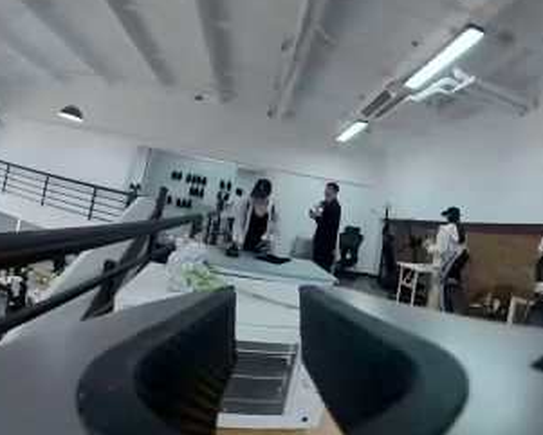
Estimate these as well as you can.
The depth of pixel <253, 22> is 302 cm.
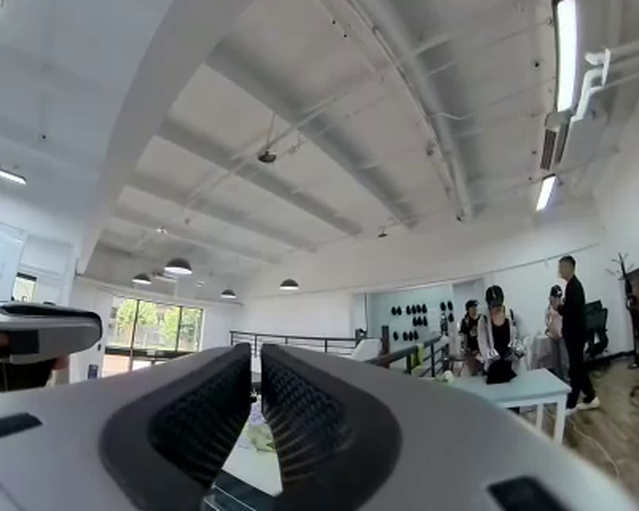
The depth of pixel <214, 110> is 250 cm.
